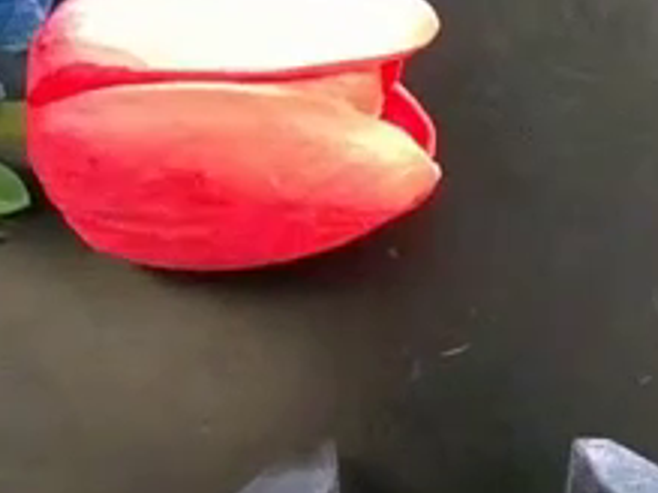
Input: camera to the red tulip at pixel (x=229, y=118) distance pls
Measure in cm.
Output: 10.1 cm
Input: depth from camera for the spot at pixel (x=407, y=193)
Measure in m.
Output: 0.107 m
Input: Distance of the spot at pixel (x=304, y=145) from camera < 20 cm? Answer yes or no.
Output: Yes
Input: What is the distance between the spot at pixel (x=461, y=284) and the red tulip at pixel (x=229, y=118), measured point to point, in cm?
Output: 4.2 cm
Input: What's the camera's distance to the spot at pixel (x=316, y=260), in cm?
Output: 12.9 cm
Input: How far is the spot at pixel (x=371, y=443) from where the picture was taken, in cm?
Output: 12.4 cm
